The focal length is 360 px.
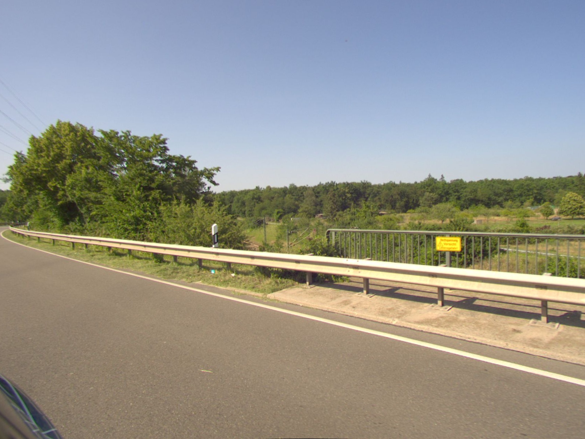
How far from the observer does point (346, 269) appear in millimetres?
69140

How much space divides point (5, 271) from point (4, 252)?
8007 millimetres

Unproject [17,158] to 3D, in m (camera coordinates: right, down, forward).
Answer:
(-22.15, -4.81, 30.44)

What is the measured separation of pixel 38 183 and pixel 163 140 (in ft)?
53.0

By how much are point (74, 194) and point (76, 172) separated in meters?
4.22

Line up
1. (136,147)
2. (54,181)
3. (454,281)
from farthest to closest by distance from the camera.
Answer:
(454,281) > (54,181) > (136,147)

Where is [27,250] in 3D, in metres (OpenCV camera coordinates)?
(-13.12, 1.47, 18.72)

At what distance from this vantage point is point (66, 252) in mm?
16378

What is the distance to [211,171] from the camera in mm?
25921

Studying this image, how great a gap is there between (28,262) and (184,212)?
6204mm

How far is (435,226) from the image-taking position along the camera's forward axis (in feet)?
178

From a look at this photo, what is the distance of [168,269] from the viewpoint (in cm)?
1003

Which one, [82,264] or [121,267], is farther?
[82,264]

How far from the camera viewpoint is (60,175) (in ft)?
98.5

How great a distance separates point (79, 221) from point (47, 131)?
7.57 meters

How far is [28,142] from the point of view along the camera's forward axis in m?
30.0

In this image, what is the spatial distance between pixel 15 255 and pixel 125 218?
4.97 metres

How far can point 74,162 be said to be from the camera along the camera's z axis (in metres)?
30.8

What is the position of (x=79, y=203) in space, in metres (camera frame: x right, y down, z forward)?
(-17.87, -1.26, 31.52)

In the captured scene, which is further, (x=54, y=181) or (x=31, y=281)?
(x=54, y=181)

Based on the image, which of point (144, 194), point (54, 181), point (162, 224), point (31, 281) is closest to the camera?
point (31, 281)

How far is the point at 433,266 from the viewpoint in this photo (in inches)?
203
